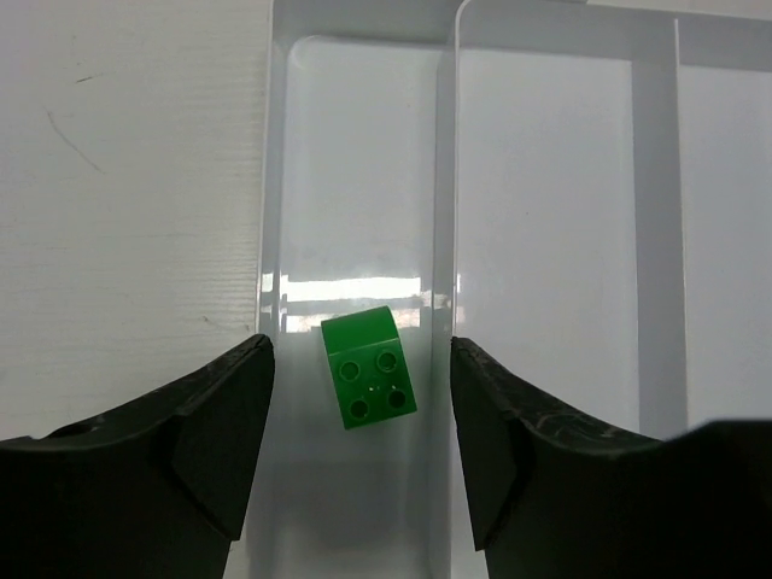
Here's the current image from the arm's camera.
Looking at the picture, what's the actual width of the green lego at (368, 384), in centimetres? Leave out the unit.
3.1

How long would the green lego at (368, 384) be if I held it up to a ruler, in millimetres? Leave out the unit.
47

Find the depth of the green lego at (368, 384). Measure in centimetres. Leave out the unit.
19.8

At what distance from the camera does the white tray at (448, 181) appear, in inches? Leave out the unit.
8.7

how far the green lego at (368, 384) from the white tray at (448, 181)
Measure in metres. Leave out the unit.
0.099

